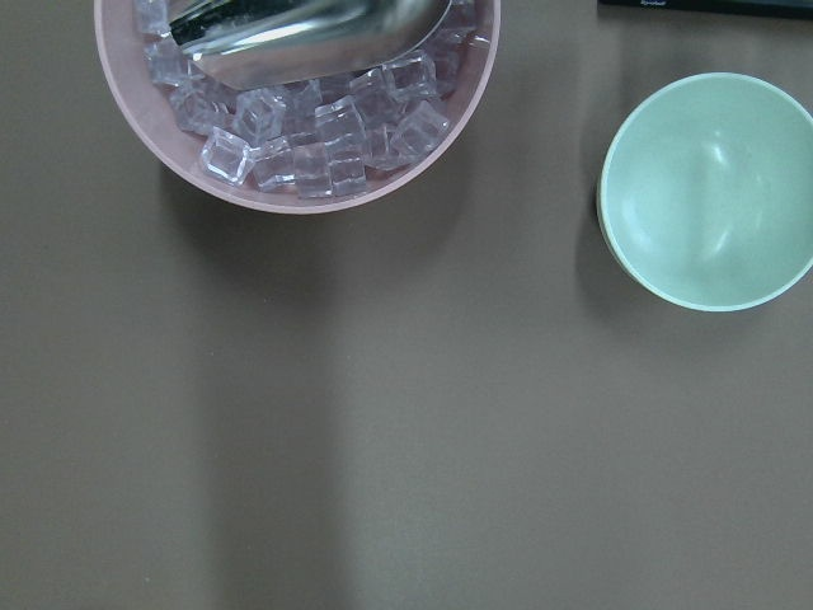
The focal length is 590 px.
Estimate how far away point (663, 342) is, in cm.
39.6
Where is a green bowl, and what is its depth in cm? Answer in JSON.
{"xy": [704, 192], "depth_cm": 38.5}
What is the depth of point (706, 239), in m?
0.386
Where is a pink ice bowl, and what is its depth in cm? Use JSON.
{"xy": [299, 192], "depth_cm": 34.0}
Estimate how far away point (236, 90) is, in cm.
33.0
